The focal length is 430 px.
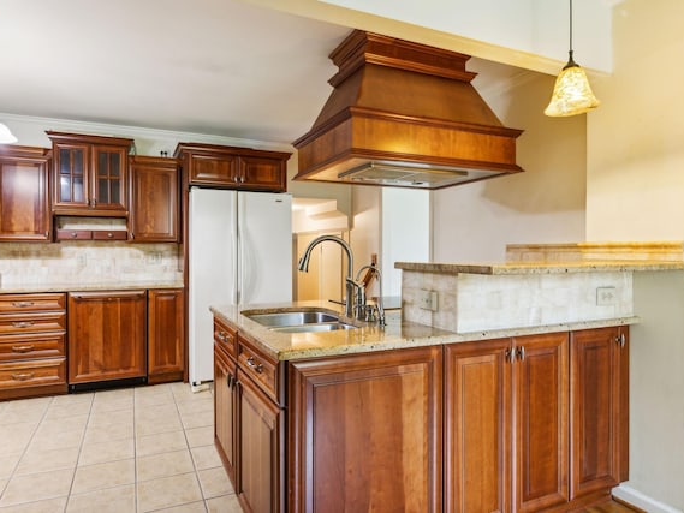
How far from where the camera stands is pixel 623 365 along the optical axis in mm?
2255

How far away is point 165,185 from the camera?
4.18 metres

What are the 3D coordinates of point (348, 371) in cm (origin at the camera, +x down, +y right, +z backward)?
(43, 2, -158)

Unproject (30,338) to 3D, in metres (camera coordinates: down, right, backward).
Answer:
(0.70, -2.65, -3.54)

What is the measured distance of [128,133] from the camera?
4368 millimetres

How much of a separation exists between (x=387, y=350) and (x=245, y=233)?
9.15 ft

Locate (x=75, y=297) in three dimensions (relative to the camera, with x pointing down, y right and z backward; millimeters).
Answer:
(359, -2341, -3662)

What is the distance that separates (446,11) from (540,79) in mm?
1459

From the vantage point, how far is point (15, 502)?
2.11m

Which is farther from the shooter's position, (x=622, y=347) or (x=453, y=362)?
(x=622, y=347)

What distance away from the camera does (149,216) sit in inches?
162

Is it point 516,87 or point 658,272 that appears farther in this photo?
point 516,87

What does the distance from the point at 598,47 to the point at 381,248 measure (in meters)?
3.01

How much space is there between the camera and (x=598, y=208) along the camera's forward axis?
8.02 ft

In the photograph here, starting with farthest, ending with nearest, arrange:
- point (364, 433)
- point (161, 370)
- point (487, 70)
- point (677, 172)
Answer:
point (161, 370) > point (487, 70) > point (677, 172) > point (364, 433)

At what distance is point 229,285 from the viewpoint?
406cm

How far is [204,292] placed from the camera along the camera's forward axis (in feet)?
13.0

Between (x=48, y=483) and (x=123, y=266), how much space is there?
2.52 m

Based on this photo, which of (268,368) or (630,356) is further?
(630,356)

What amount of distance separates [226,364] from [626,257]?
216 centimetres

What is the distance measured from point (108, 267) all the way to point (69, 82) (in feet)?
6.25

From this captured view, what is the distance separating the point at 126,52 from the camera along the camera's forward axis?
2.71 meters

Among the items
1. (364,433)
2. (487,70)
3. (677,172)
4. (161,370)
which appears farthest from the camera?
(161,370)
